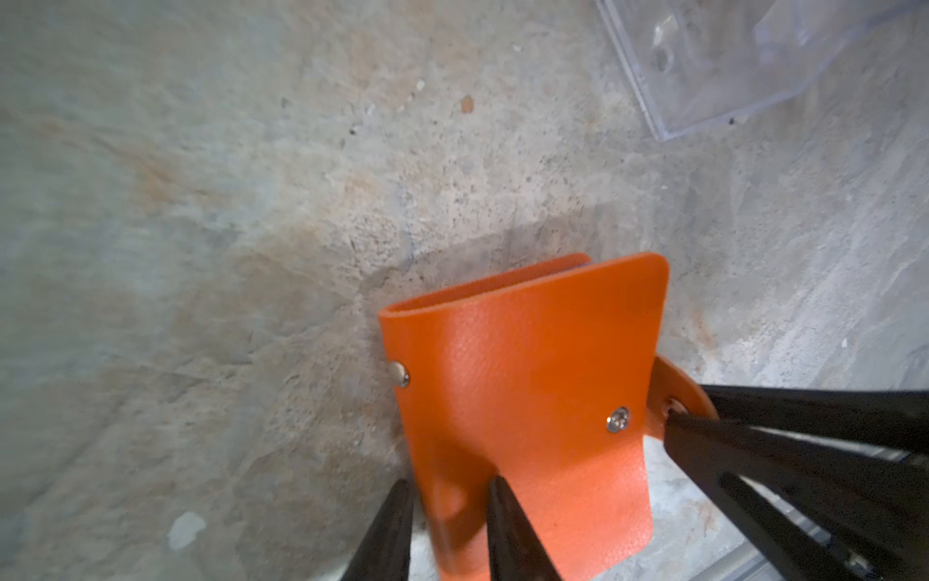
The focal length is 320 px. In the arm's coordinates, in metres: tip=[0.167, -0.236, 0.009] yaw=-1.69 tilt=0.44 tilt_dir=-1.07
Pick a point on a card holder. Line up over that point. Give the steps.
Card holder: at (528, 376)
Spot straight below the gripper: (444, 497)
Error right in the picture ≈ 0.020 m
Error up in the picture ≈ 0.036 m
Picture right, in the arm's axes = (cos(yaw), sin(yaw)) = (cos(-1.69), sin(-1.69)) = (-0.119, -0.993)
Picture up, in the arm's axes = (-sin(yaw), cos(yaw)) = (0.993, -0.119)
Move = error right × picture right + error up × picture up = 0.020 × (-0.119, -0.993) + 0.036 × (0.993, -0.119) = (0.033, -0.024) m
Goal = tip + move = (0.167, -0.236) + (0.033, -0.024) = (0.200, -0.260) m
Distance to move = √(0.033² + (-0.024)²) = 0.041 m
Lined up to begin with (within 0.02 m)? 0.041 ≥ 0.02, so no
